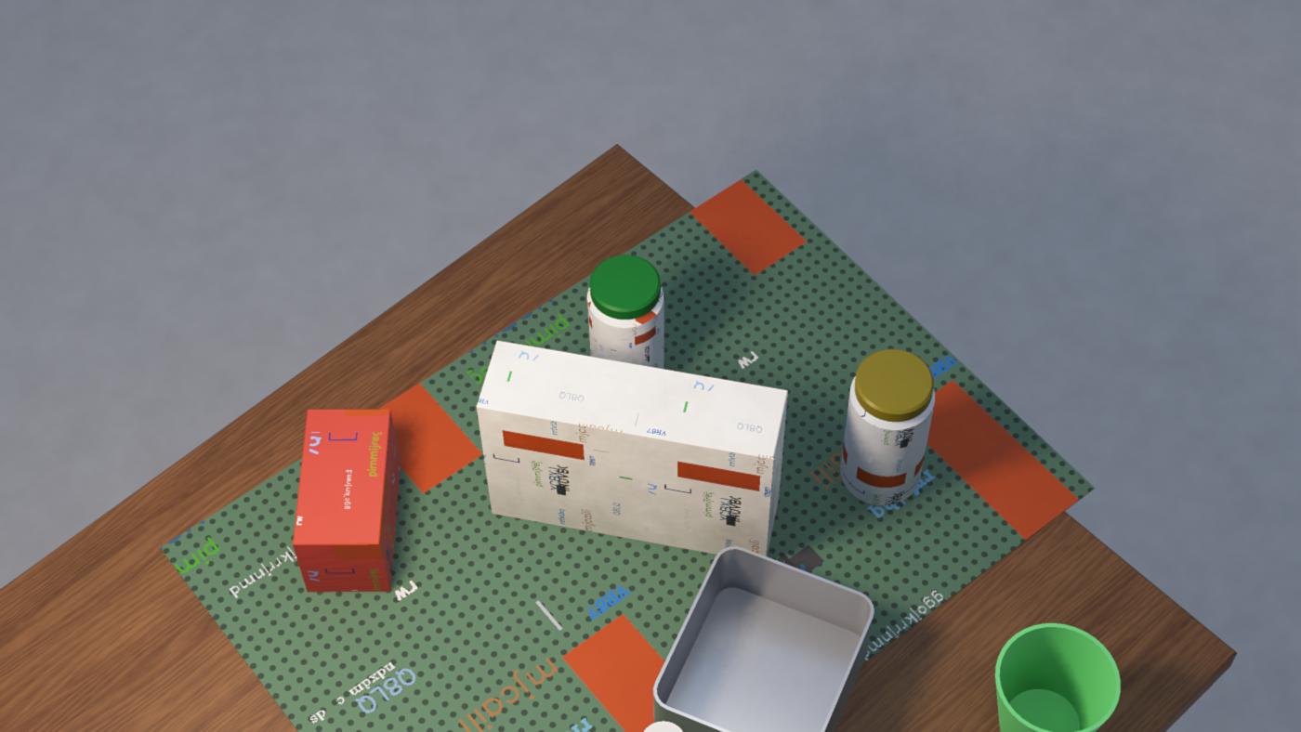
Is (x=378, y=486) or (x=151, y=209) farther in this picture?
(x=151, y=209)

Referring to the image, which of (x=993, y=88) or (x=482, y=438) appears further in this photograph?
(x=993, y=88)

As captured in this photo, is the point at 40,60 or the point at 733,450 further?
the point at 40,60

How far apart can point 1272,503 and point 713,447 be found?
1307 millimetres

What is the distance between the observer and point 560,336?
1762 millimetres

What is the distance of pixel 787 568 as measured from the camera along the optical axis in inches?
61.55

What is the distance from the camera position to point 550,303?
5.845ft

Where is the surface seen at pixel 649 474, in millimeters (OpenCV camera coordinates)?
(-1, 81, 1562)

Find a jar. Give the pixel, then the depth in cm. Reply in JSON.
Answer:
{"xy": [887, 426], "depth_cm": 156.6}

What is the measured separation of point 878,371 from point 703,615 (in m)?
0.230

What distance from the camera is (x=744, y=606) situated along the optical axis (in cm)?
161.4

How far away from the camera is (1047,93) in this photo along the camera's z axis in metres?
2.972

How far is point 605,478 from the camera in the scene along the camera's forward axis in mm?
1582

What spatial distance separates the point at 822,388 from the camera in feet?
5.676

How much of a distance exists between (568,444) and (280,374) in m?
1.236

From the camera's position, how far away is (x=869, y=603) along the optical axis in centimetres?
154.6

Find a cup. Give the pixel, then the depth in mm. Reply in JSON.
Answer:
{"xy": [1055, 681], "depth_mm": 1562}

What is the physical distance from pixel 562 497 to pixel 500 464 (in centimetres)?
5.8

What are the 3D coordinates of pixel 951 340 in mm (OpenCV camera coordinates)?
(396, -34, 2733)
